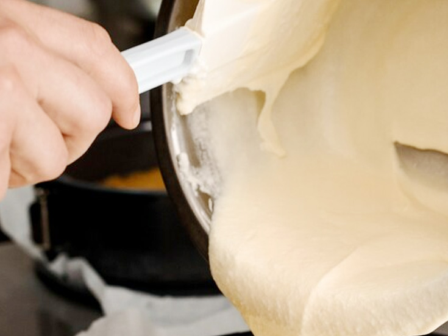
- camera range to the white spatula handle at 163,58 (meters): 0.84
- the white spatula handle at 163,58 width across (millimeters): 25
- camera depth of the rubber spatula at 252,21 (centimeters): 89
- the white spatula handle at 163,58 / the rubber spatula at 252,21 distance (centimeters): 7
